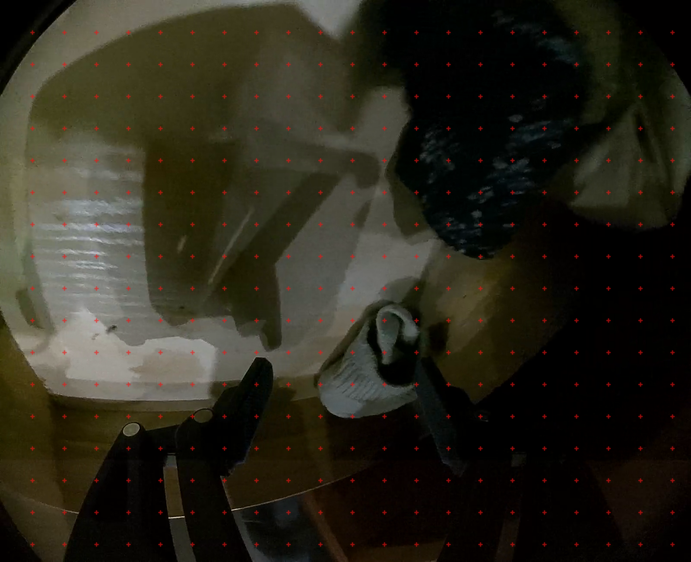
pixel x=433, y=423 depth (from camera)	8.2 centimeters
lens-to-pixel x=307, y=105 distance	6.4 centimeters
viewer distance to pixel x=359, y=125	7.4 centimeters
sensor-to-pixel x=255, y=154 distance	7.0 centimeters
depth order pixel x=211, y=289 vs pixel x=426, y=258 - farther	pixel x=426, y=258
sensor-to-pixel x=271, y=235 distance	9.2 centimeters
